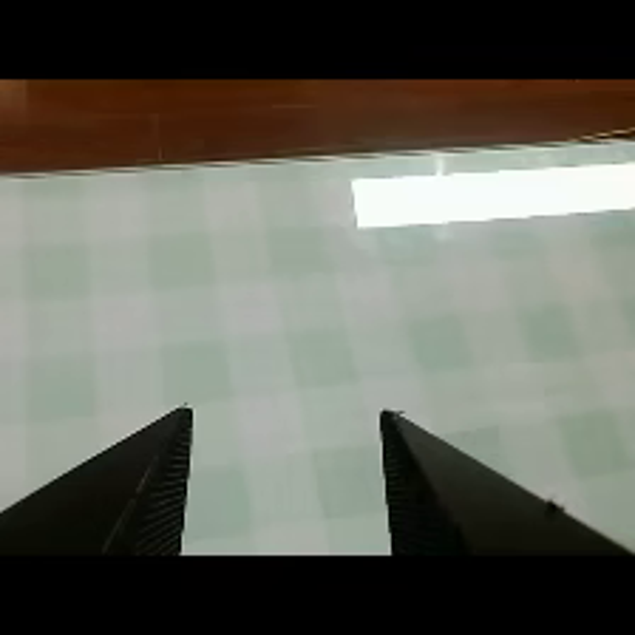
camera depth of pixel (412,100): 51 cm
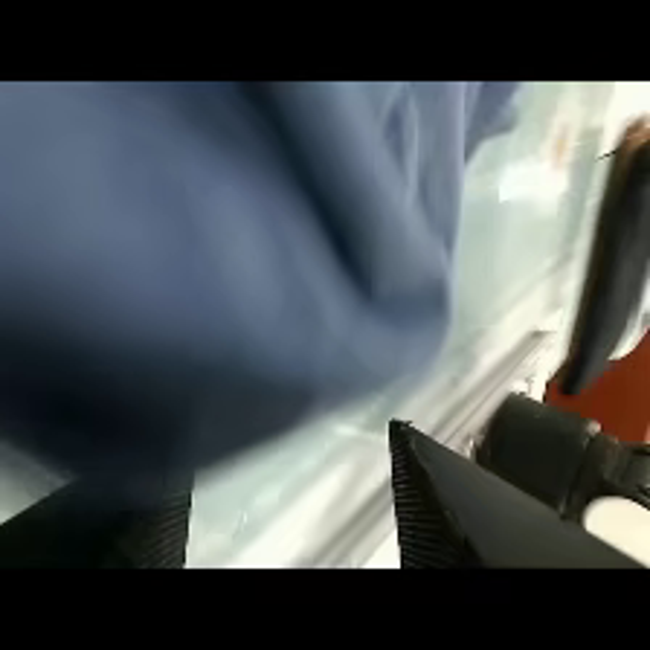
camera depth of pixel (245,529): 29 cm
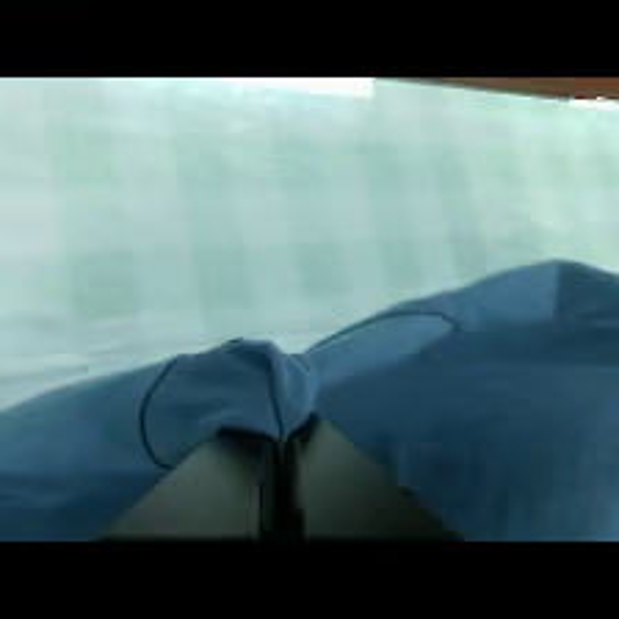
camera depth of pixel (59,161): 38 cm
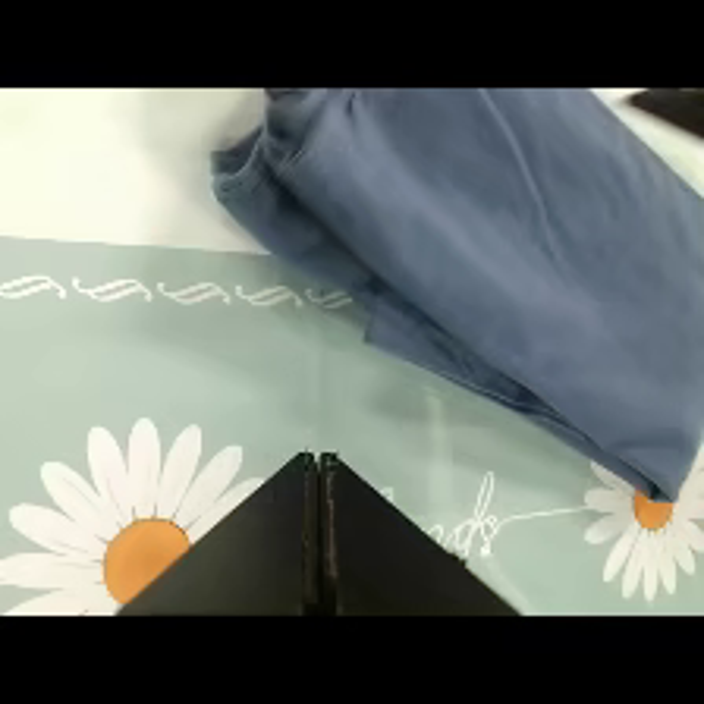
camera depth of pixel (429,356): 35 cm
